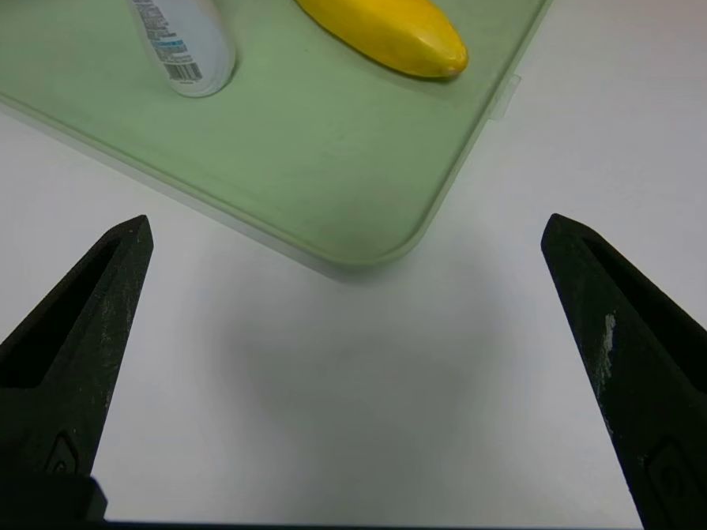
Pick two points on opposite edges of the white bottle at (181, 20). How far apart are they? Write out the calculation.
Actual size ≈ 4.0 cm
Opposite edges: (143, 38), (214, 5)
Size in the image = √((214 − 143)² + (38 − 5)²) = 78 px
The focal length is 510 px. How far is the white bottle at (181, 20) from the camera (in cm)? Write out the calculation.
Depth = focal length × actual size / size in the image = 510 × 4.0 / 78 = 26.2 cm
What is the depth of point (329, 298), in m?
0.238
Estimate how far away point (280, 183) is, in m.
0.264
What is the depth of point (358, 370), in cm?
22.3
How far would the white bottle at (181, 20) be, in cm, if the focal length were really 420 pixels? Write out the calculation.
Depth = focal length × actual size / size in the image = 420 × 4.0 / 78 = 21.5 cm
